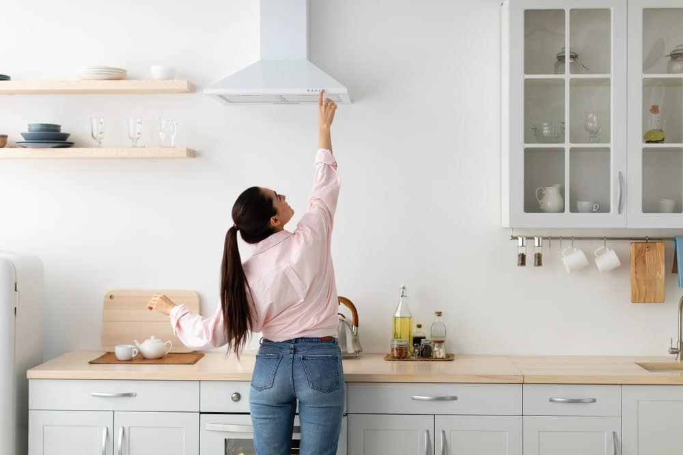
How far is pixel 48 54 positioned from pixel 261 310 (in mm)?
1797

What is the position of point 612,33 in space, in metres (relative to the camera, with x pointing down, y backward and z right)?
(-0.79, -2.85, 1.11)

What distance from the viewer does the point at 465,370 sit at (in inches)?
109

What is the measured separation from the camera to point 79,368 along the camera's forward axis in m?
2.81

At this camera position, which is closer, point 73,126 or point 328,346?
point 328,346

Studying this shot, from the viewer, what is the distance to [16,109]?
3.27 m

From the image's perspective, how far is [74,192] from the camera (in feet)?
10.7

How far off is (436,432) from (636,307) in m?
1.14

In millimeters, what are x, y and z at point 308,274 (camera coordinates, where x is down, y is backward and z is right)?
(158, -2330, -111)

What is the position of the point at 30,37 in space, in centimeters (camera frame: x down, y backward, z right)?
(-89, -326, -145)

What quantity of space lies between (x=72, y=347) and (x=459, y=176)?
1.96 m

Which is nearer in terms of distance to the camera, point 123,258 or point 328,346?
point 328,346

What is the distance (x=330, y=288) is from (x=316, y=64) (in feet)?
3.97

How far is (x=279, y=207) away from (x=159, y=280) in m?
1.13

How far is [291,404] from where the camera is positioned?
2.44m

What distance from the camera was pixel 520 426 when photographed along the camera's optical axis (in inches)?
105

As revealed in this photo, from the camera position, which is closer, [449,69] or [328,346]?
[328,346]

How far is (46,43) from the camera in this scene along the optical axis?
3254 millimetres

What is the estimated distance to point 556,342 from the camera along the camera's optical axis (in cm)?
313

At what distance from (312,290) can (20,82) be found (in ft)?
5.61

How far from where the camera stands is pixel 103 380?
2.74m
